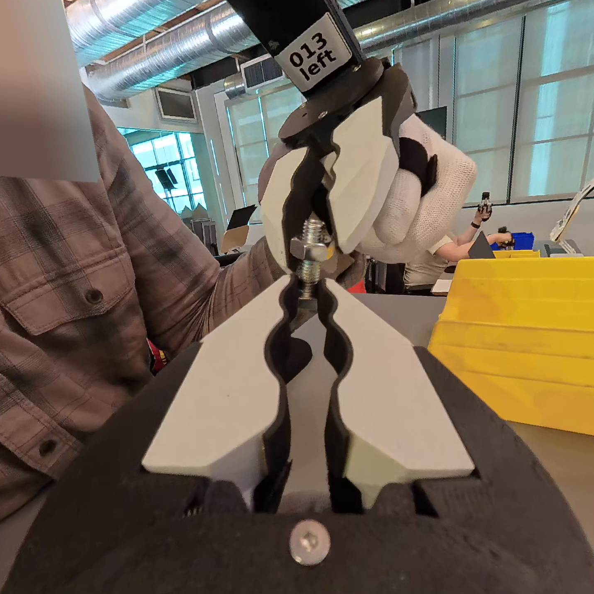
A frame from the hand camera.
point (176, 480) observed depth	61 mm
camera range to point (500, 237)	2123 mm
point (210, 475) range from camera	62 mm
